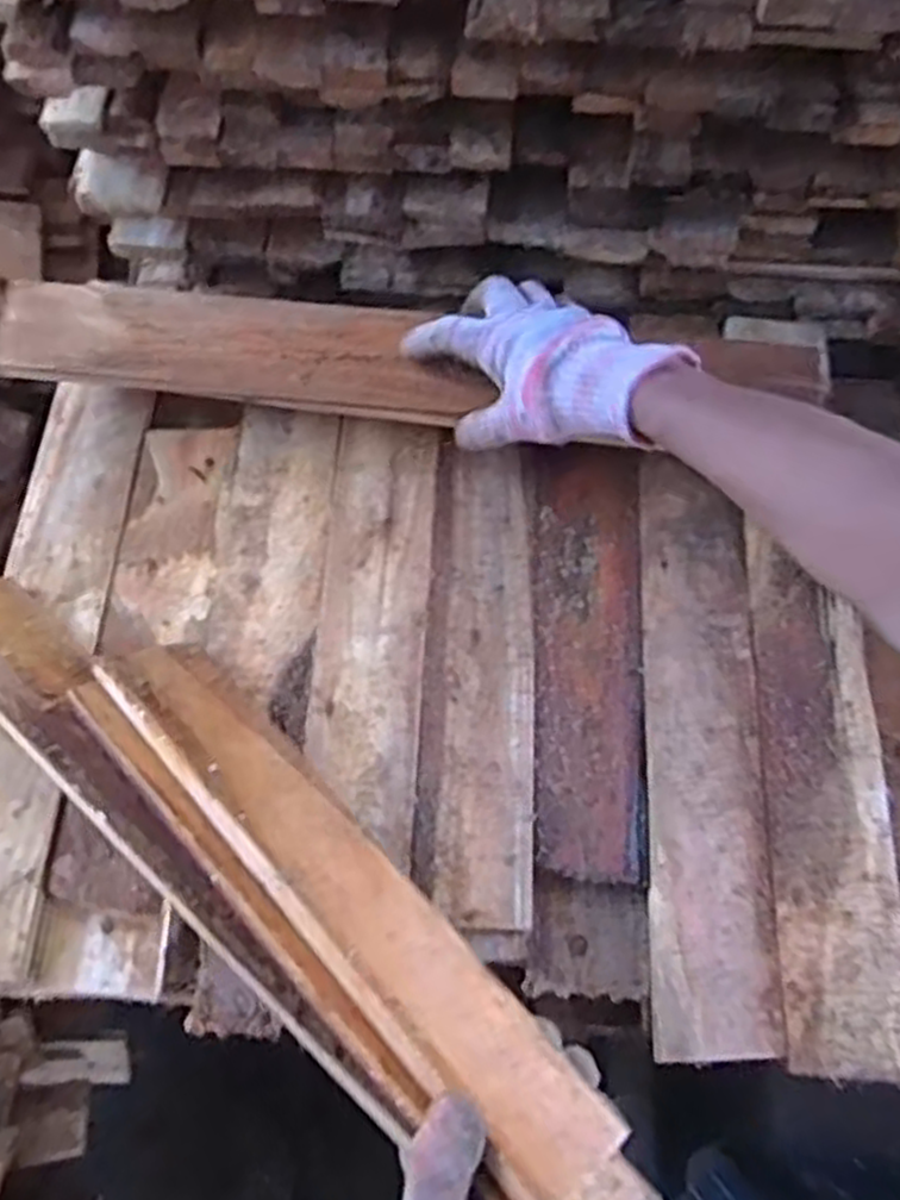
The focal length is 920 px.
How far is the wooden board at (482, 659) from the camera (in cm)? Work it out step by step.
Edge pixels: (485, 455), (482, 930)
Real size ≈ 30.4 cm
Size in pixels = √((485 − 482)² + (930 − 455)²) = 475 px
Depth = focal length × real size / size in pixels = 920 × 30.4 / 475 = 58.9 cm
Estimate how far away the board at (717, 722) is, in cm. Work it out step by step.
Edge pixels: (698, 479), (717, 1064)
Real size ≈ 36.5 cm
Size in pixels = √((717 − 698)² + (1064 − 479)²) = 585 px
Depth = focal length × real size / size in pixels = 920 × 36.5 / 585 = 57.4 cm
